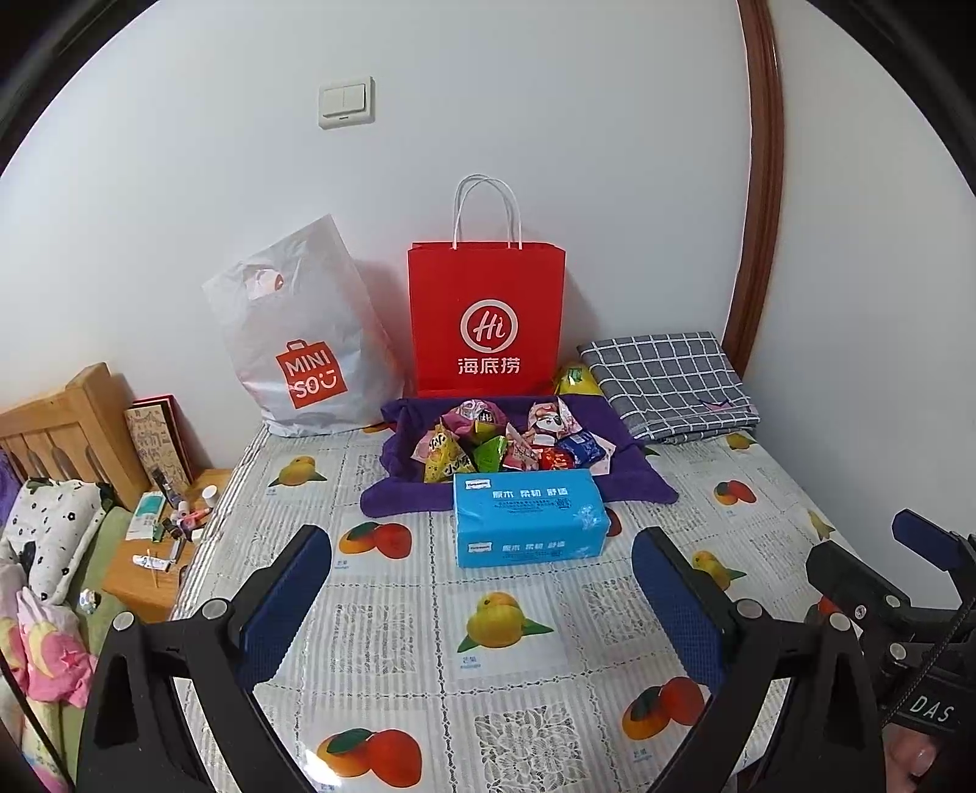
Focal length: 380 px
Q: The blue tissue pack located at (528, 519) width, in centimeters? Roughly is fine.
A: 10 centimeters
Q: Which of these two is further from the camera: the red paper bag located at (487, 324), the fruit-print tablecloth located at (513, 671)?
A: The red paper bag
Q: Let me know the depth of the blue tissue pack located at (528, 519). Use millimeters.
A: 352 millimeters
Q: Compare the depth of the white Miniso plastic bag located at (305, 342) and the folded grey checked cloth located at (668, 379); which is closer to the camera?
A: The white Miniso plastic bag
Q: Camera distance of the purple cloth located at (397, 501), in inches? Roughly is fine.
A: 17 inches
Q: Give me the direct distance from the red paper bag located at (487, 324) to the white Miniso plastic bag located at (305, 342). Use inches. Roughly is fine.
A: 10 inches
